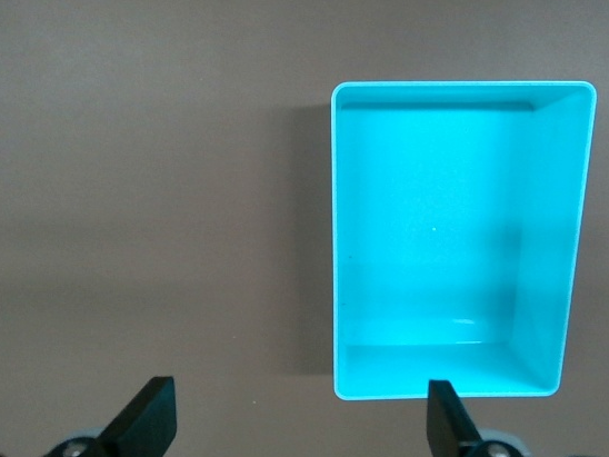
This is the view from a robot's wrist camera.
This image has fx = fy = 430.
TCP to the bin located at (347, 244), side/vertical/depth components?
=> right by 3.0 cm; up by 0.6 cm; forward by 35.1 cm
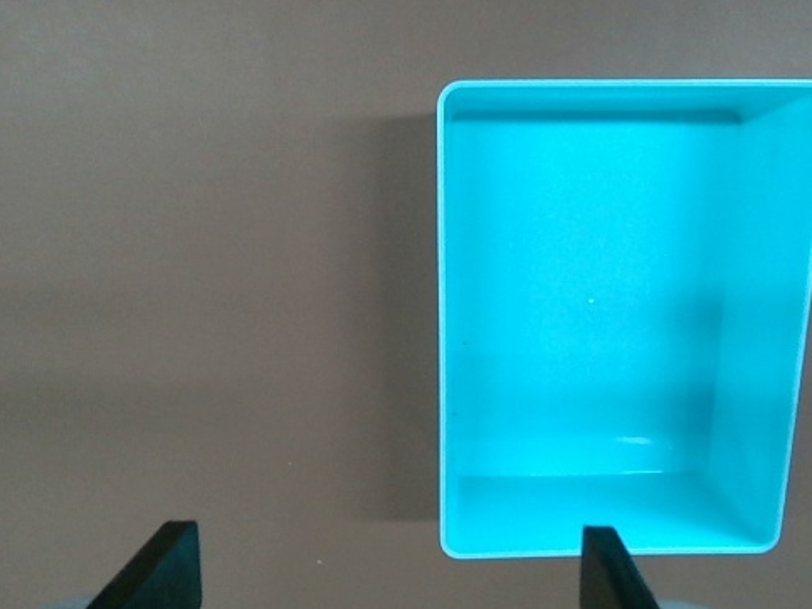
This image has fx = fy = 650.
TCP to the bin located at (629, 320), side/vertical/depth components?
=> right by 16.5 cm; up by 0.6 cm; forward by 35.3 cm
